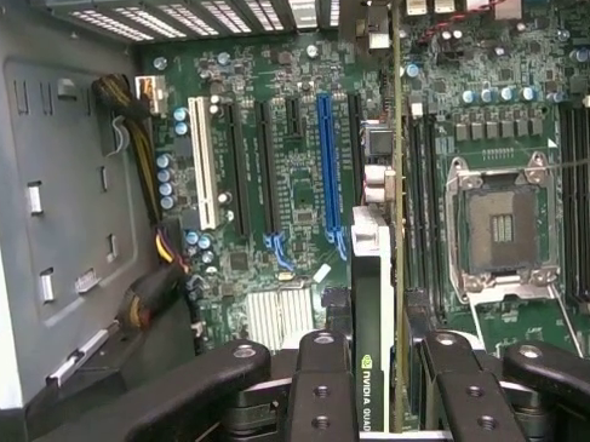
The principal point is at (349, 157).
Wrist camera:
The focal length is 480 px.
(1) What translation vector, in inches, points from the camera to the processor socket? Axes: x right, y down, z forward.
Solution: 4.2, 1.9, 13.0
